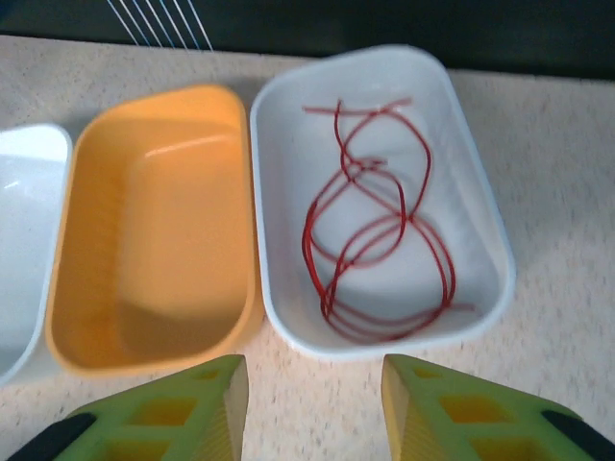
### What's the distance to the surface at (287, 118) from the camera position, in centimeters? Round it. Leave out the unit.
35

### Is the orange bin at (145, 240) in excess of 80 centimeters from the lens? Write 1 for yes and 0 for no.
0

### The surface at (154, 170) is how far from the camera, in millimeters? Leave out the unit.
389

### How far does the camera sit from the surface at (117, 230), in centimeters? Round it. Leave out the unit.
36

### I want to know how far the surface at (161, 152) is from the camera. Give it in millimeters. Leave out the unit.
392

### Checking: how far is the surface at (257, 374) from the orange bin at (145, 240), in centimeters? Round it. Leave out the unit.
17

